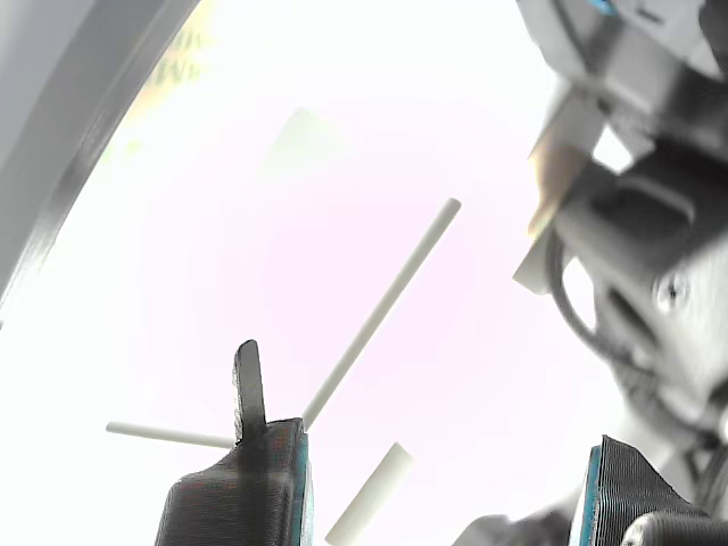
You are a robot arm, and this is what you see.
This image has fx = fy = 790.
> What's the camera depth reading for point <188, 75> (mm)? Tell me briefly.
From the viewpoint of this photo, point <188, 75> is 152mm away.
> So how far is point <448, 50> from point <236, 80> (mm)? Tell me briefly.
Point <236, 80> lies at a distance from point <448, 50> of about 62mm.
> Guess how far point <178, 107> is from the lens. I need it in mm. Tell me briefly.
Along the camera's viewing axis, point <178, 107> is 155mm out.
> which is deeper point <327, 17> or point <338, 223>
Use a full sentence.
Between point <327, 17> and point <338, 223>, the one lying at greater depth is point <338, 223>.
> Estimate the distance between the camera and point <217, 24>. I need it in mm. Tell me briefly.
The camera sees point <217, 24> at a depth of 149mm.
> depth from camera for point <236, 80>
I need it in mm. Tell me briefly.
The depth at point <236, 80> is 161mm.
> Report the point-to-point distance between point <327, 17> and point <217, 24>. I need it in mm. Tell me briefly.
The real-world distance between point <327, 17> and point <217, 24> is approximately 28mm.
